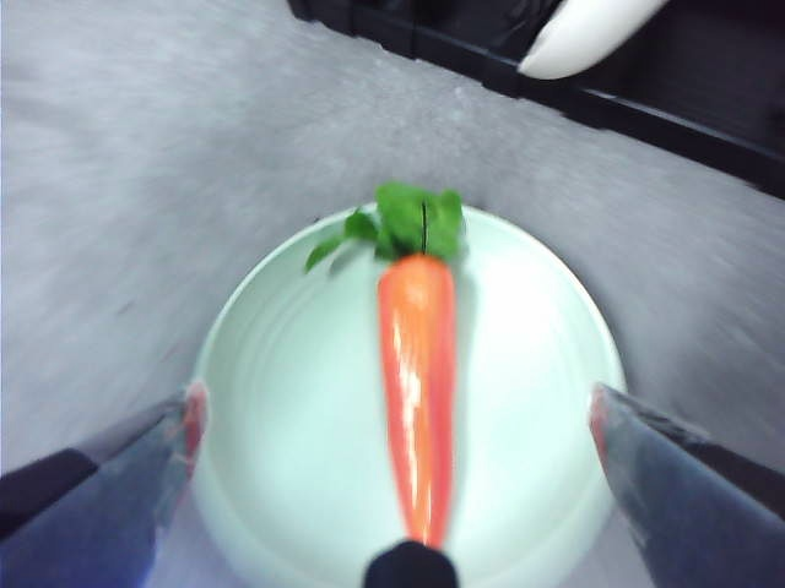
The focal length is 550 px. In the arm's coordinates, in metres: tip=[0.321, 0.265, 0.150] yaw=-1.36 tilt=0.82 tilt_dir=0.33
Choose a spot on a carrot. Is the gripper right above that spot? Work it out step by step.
Carrot: pixel (418, 227)
Spot straight below the gripper: (432, 462)
Gap right in the image ~ -0.003 m
Gap up in the image ~ 0.104 m
Image right, in the arm's axes = (cos(yaw), sin(yaw)) = (cos(-1.36), sin(-1.36)) = (0.209, -0.978)
Image up, in the arm's axes = (-sin(yaw), cos(yaw)) = (0.978, 0.209)
Move = gap right * image right + gap up * image up = -0.003 * (0.209, -0.978) + 0.104 * (0.978, 0.209) = (0.101, 0.025) m
New position = tip + move = (0.321, 0.265) + (0.101, 0.025) = (0.422, 0.290) m
Length of the move = sqrt(0.101**2 + 0.025**2) = 0.104 m
Lined up (within 0.02 m)? 0.104 >= 0.02, so no
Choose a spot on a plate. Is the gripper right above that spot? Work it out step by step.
Plate: pixel (296, 489)
Spot straight below the gripper: (432, 462)
Gap right in the image ~ -0.066 m
Gap up in the image ~ -0.007 m
Image right, in the arm's axes = (cos(yaw), sin(yaw)) = (cos(-1.36), sin(-1.36)) = (0.209, -0.978)
Image up, in the arm's axes = (-sin(yaw), cos(yaw)) = (0.978, 0.209)
Move = gap right * image right + gap up * image up = -0.066 * (0.209, -0.978) + (-0.007) * (0.978, 0.209) = (-0.021, 0.063) m
New position = tip + move = (0.321, 0.265) + (-0.021, 0.063) = (0.300, 0.328) m
Length of the move = sqrt((-0.021)**2 + 0.063**2) = 0.066 m
Lined up (within 0.02 m)? 0.066 >= 0.02, so no
